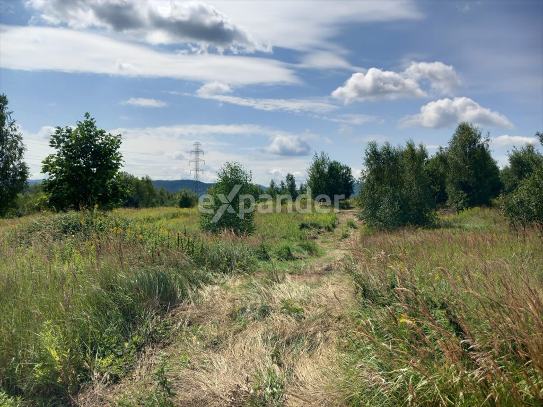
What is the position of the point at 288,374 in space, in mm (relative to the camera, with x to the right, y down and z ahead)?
(165, 1690, 3672)

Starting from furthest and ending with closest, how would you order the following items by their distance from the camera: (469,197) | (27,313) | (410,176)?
1. (469,197)
2. (410,176)
3. (27,313)

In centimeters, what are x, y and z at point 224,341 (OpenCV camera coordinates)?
(-55, 161, 434)

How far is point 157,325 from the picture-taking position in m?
4.70

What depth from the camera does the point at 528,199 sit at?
44.0 feet

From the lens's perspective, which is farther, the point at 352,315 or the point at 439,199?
the point at 439,199

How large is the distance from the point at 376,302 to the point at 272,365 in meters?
1.57

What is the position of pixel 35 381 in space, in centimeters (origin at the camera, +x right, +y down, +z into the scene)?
(-228, 172, 361)

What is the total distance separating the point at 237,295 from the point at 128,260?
69.7 inches

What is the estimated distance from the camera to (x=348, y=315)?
4.59m

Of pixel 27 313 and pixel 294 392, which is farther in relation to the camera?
pixel 27 313

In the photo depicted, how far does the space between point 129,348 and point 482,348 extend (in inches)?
140

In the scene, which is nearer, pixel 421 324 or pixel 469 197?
pixel 421 324

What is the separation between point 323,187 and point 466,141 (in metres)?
11.8

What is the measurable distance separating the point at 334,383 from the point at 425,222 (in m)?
15.3

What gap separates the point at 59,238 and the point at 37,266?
3.70 m

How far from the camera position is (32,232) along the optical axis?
31.2 feet

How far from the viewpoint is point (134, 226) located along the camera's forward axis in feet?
29.0

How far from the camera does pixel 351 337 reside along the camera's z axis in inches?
158

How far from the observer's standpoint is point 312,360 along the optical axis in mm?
3863

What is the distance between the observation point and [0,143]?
26.5 metres

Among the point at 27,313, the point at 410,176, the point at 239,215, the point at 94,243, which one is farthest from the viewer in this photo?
the point at 410,176

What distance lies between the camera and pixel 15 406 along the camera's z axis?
3.31 meters
